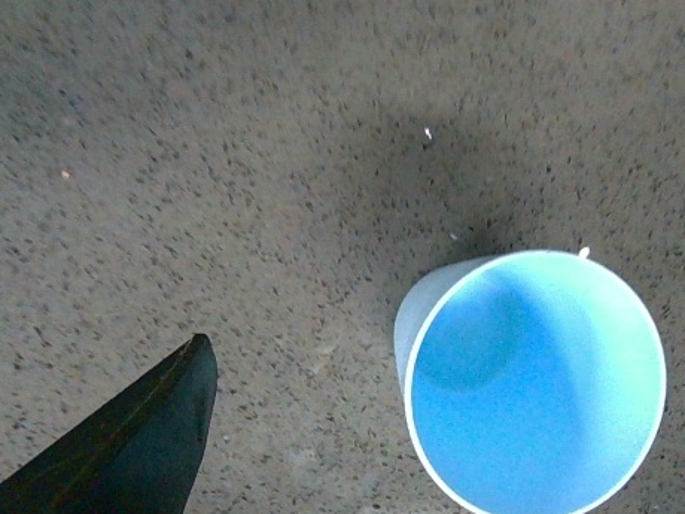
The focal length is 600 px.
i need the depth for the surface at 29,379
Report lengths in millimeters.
Looks like 232mm.
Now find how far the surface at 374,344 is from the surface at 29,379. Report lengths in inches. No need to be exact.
approx 5in
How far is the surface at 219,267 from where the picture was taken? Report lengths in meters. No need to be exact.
The surface at 219,267 sits about 0.24m away.
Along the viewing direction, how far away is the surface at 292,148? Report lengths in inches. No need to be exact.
About 9in from the camera.
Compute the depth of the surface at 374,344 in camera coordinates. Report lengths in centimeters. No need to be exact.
It's roughly 24cm from the lens.
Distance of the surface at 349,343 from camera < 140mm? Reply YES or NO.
NO
